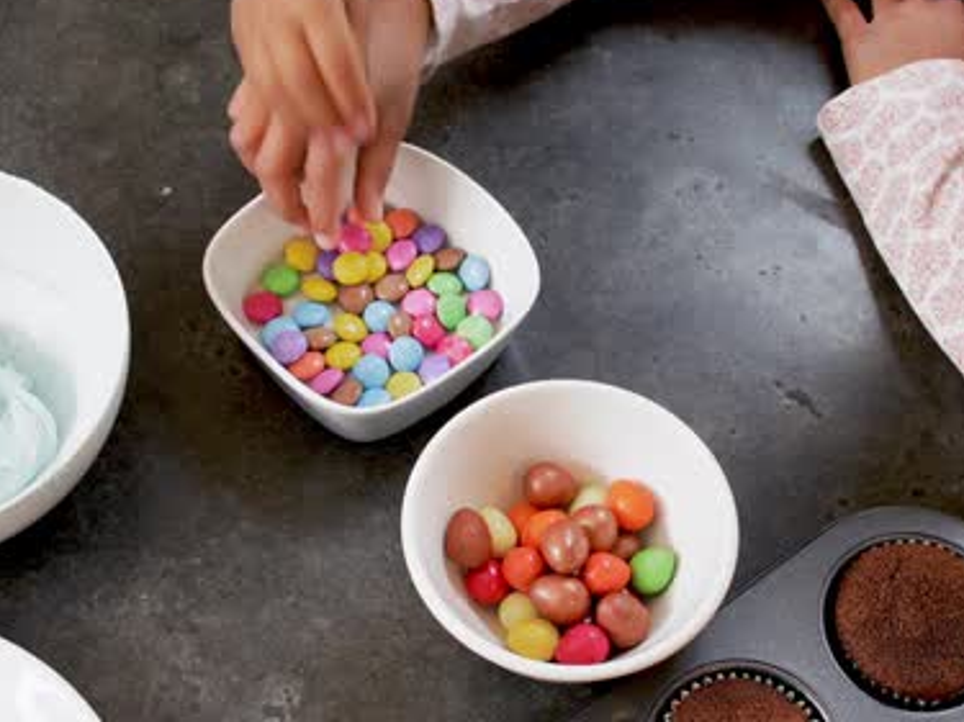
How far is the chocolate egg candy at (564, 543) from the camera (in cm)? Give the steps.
Edge pixels: (568, 518), (568, 575)
True size ≈ 3.0 cm
Size in pixels = 575 − 518 = 57 px
Focal length ≈ 1310 px
Depth = focal length × true size / size in pixels = 1310 × 3.0 / 57 = 68.9 cm
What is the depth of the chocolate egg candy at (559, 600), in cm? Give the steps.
Edge pixels: (529, 597), (591, 598)
True size ≈ 3.2 cm
Size in pixels = √((591 − 529)² + (598 − 597)²) = 62 px
Depth = focal length × true size / size in pixels = 1310 × 3.2 / 62 = 67.6 cm
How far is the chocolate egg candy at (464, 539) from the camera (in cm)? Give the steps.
Edge pixels: (467, 507), (467, 571)
True size ≈ 3.3 cm
Size in pixels = 571 − 507 = 64 px
Depth = focal length × true size / size in pixels = 1310 × 3.3 / 64 = 67.5 cm
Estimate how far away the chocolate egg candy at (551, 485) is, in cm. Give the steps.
Edge pixels: (522, 485), (580, 485)
True size ≈ 3.1 cm
Size in pixels = 580 − 522 = 58 px
Depth = focal length × true size / size in pixels = 1310 × 3.1 / 58 = 70.0 cm
